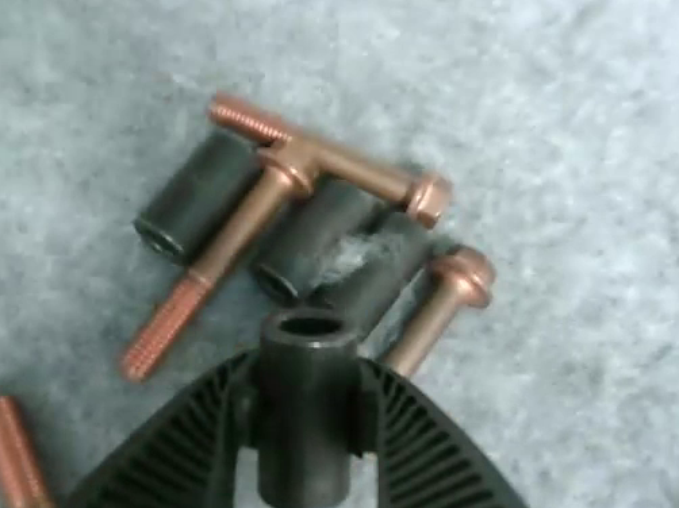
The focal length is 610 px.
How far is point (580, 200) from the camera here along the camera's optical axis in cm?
19.9

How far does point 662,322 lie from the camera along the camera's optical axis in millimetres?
188

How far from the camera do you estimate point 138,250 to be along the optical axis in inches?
6.51

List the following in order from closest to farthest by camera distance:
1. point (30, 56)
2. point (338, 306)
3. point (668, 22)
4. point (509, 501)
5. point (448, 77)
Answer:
point (509, 501) → point (338, 306) → point (30, 56) → point (448, 77) → point (668, 22)

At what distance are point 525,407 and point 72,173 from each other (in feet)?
0.46

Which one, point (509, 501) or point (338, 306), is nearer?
point (509, 501)

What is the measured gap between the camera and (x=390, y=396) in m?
0.11

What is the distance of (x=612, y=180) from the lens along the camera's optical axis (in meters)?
0.20

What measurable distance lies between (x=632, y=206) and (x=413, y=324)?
0.09m

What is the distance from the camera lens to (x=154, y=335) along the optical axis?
0.15 meters

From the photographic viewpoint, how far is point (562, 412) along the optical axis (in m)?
0.17

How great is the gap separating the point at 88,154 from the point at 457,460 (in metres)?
0.13

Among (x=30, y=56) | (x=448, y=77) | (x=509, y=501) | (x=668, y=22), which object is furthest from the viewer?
(x=668, y=22)

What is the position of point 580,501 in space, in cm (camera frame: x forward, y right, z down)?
(16.2, 6.4, 6.6)

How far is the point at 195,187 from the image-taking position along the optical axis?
0.16 m

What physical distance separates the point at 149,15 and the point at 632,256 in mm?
171

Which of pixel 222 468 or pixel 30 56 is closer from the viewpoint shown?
pixel 222 468

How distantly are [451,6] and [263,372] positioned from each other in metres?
0.16

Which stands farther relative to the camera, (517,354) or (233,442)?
(517,354)

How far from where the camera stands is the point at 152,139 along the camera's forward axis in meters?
0.18

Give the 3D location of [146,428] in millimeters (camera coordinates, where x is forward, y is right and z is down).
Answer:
(94, -30, 27)

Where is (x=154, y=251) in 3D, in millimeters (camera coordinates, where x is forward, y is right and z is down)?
(166, -50, -1)
